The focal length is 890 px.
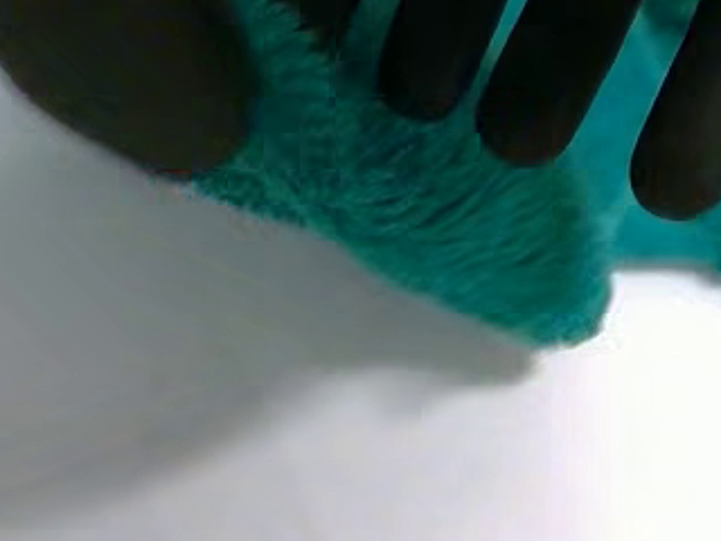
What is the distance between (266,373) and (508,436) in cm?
5.7

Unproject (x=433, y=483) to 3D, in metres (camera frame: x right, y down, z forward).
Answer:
(0.014, 0.039, 0.169)

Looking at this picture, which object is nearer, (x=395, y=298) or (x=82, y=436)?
(x=82, y=436)

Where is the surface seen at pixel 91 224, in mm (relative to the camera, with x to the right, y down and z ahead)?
(-45, -8, 152)

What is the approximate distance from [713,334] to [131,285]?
0.176 m

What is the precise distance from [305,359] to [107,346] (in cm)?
3.7

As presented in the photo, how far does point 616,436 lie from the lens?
208 mm

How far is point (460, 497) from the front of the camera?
0.563 feet

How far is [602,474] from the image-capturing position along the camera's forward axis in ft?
0.655

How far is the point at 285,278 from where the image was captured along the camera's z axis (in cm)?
17.0

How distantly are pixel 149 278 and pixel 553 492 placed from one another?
0.094 metres

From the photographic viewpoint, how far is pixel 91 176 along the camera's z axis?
15.6 cm

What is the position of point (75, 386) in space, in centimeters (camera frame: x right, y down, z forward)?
(-4.3, 1.7, 13.8)

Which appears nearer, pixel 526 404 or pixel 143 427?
pixel 143 427

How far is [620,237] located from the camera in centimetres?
24.2

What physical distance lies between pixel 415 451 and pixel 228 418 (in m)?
0.039

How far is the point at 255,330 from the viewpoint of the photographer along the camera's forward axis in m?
0.161

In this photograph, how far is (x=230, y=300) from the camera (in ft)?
0.527

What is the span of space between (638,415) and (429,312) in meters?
0.067

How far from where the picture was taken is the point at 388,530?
159 mm
